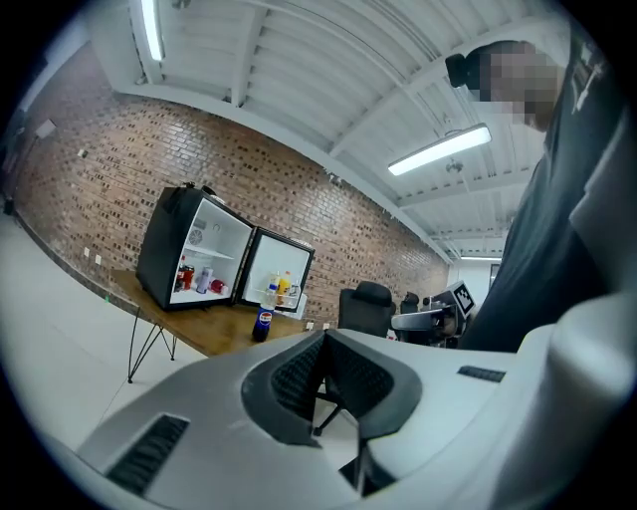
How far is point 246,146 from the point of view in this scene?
143.8 centimetres

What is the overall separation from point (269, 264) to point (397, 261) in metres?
2.56

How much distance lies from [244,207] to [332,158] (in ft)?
4.67

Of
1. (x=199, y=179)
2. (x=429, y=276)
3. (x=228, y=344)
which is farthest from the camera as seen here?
(x=429, y=276)

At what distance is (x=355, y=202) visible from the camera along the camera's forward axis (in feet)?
7.17

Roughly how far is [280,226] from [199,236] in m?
1.02

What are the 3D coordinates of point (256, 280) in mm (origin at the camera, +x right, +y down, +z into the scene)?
(-382, 167, 841)

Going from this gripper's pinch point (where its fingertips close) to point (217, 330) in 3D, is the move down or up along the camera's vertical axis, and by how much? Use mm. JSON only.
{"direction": "down", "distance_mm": 254}

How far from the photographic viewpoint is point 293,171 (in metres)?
1.72

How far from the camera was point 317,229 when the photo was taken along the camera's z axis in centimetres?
189.5

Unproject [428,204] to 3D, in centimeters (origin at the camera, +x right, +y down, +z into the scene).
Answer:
(211.4, -93.7, 252.1)

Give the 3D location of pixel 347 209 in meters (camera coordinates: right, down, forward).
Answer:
(0.390, -0.619, 2.119)

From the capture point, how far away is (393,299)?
2.73 metres

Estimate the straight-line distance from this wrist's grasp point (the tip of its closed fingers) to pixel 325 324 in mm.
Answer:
2107

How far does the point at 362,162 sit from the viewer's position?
2.14 m

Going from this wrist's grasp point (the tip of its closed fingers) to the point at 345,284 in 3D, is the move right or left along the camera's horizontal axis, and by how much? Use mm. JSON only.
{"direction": "right", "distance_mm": 353}

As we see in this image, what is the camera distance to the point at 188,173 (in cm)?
117.1

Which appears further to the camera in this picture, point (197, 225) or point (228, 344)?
point (197, 225)

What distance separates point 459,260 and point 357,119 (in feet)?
16.60

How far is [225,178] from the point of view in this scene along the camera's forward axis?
1367mm

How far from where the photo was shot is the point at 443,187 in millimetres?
1957

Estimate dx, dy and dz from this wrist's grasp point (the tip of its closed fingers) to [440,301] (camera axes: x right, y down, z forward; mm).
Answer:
(239, 48, 145)

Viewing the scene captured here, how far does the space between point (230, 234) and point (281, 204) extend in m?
0.95

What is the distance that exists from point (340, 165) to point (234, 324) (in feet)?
7.48

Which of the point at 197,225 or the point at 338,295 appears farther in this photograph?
the point at 338,295

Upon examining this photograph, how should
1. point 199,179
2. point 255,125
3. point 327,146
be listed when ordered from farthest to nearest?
1. point 327,146
2. point 255,125
3. point 199,179
